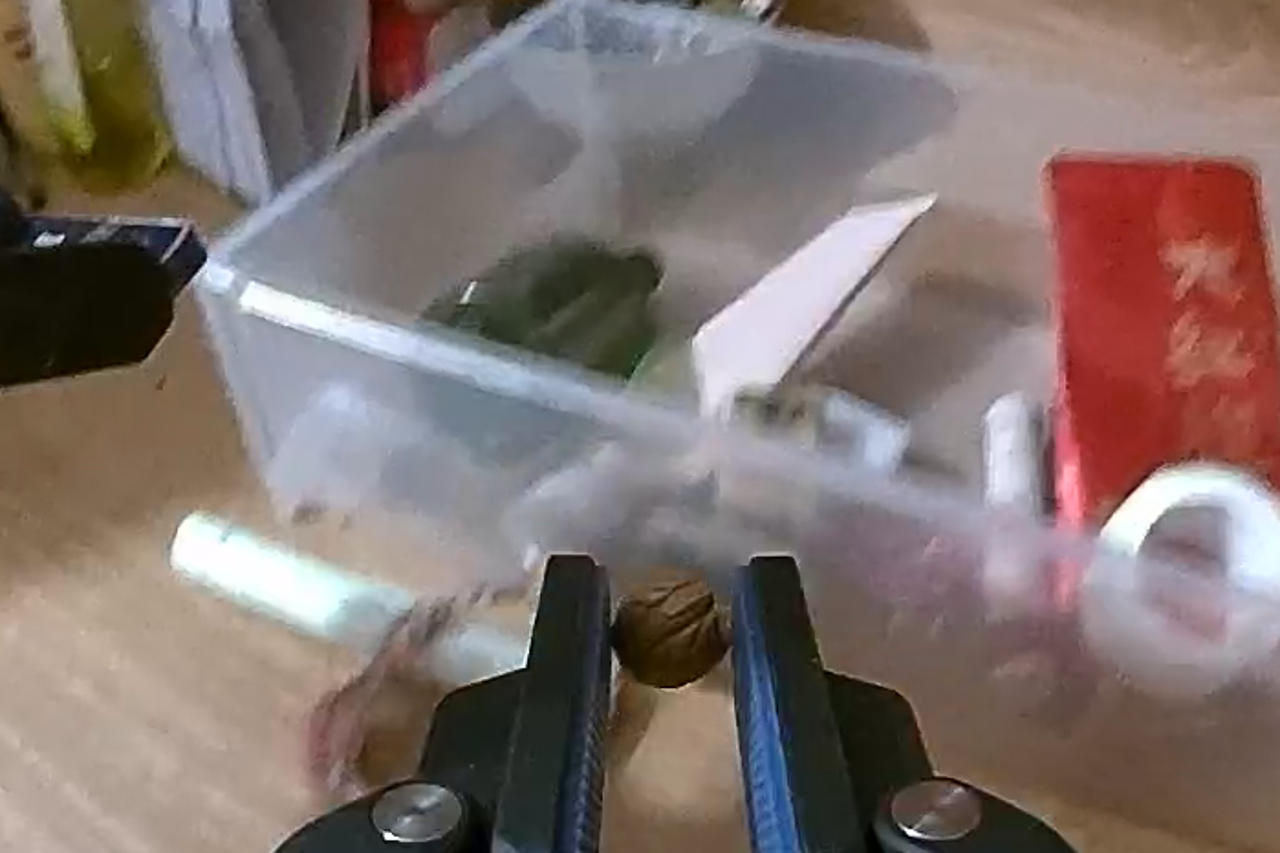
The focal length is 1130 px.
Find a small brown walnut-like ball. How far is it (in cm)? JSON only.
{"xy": [671, 625], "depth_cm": 12.8}
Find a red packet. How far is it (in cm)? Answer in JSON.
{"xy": [1169, 328], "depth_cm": 23.3}
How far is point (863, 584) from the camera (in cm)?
19.3
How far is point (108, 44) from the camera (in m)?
0.393
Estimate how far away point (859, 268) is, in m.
0.294
